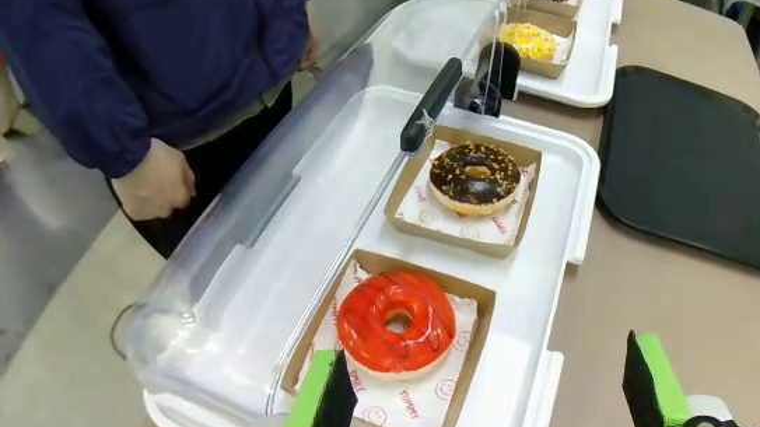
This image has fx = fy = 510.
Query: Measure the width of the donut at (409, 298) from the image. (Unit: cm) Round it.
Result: around 9 centimetres
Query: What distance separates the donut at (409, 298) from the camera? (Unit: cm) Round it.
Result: around 40 centimetres
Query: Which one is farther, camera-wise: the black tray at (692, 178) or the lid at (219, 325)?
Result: the black tray
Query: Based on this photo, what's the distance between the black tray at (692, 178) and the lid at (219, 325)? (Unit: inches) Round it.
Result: around 22 inches
